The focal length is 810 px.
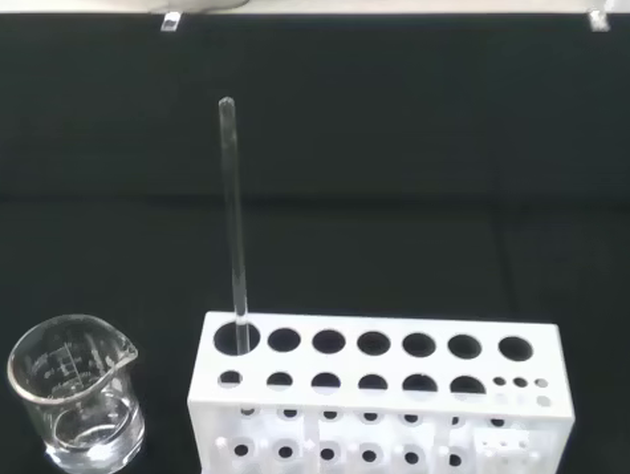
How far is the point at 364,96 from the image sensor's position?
2.812 feet

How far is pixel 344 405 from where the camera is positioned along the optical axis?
475 millimetres

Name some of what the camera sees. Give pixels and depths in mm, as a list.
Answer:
- rod (232,218): 505 mm
- rack (376,420): 490 mm

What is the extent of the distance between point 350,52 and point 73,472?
56.0 centimetres

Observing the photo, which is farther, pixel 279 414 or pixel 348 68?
pixel 348 68

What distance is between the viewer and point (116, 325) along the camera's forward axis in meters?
0.64

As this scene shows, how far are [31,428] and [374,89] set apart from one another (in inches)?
19.26

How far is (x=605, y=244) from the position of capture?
2.271 ft

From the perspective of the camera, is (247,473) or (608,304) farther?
(608,304)

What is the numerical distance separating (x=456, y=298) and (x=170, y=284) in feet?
0.77

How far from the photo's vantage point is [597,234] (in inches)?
27.63

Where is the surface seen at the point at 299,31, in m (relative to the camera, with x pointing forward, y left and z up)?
(0.951, 0.018, 0.238)

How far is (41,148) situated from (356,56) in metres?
0.35

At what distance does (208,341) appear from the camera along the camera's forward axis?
51.3 centimetres

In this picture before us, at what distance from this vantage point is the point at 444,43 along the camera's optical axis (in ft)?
3.04

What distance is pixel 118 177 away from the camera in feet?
2.53

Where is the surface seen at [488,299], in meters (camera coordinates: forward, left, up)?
(0.651, -0.140, -0.050)

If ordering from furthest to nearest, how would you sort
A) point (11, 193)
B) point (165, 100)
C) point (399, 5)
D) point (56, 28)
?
1. point (399, 5)
2. point (56, 28)
3. point (165, 100)
4. point (11, 193)
